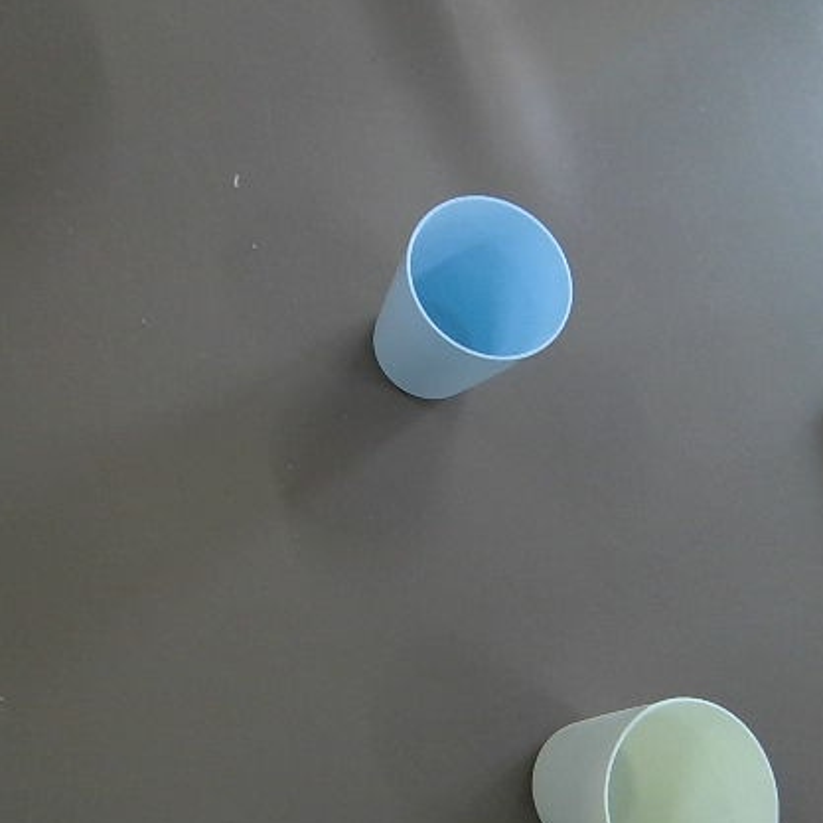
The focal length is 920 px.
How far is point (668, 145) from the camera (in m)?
0.55
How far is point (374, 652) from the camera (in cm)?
41.5
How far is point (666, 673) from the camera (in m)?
0.45
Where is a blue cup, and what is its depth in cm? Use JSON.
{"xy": [478, 299], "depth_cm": 45.4}
